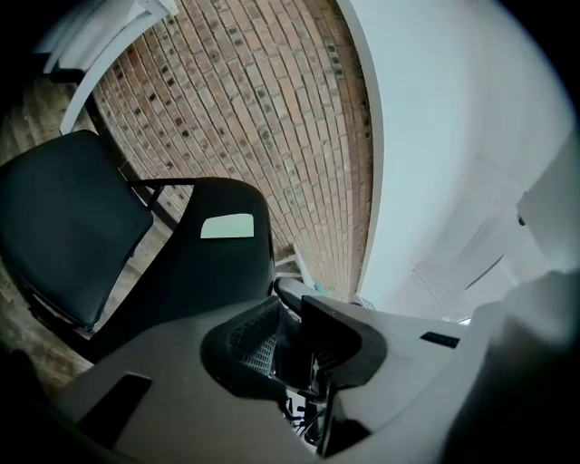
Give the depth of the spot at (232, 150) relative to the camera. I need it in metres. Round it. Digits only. 0.59
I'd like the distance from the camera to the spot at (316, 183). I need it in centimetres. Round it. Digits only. 80
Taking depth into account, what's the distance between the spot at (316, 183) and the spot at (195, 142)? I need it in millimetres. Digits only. 693
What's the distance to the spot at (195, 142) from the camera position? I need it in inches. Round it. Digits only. 20
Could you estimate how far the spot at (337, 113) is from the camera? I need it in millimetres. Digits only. 552
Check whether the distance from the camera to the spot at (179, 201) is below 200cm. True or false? True
